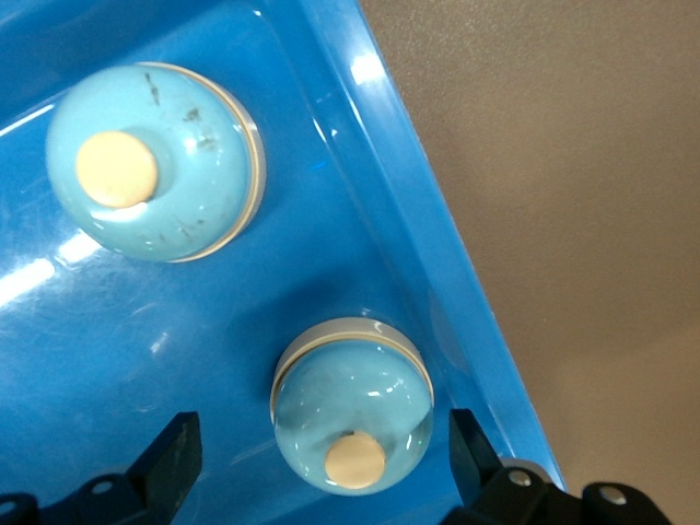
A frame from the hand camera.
the blue tray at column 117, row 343 sideways correction: left 0.082 m
Vertical fingertip aim correction toward the blue tray (wrist cam): up
fingertips to the blue tray along approach axis: 0.007 m
